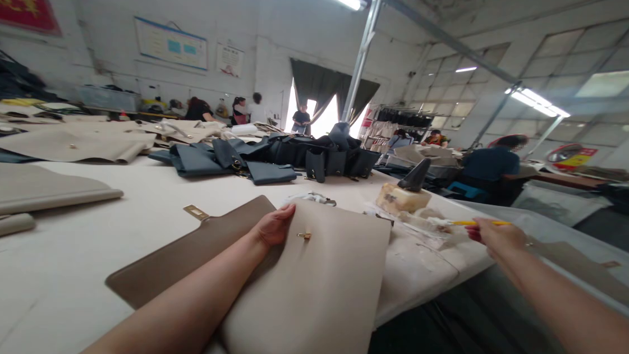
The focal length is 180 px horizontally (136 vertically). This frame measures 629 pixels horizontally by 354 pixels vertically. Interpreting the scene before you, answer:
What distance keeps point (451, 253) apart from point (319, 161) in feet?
1.824

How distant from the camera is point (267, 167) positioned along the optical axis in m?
0.786

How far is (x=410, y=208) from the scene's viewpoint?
550 millimetres

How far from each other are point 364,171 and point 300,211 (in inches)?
27.57

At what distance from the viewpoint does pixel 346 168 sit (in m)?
0.956

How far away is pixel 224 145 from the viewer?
767 mm

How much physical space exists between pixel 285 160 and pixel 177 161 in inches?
18.52

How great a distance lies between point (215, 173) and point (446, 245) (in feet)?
2.693

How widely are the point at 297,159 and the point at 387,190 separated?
53.5cm

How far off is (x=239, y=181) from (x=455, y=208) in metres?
0.910

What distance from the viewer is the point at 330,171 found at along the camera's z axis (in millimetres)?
903

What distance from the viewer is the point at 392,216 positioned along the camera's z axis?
57.4 centimetres

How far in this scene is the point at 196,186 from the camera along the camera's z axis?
61.5cm

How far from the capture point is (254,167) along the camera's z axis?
2.548ft

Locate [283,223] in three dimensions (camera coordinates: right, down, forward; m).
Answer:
(-0.062, 0.126, 0.362)

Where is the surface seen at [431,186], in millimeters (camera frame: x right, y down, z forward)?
(755, 84, 1163)

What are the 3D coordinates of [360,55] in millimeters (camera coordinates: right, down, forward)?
(316, -1115, 1247)

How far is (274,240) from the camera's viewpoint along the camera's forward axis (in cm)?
32.9
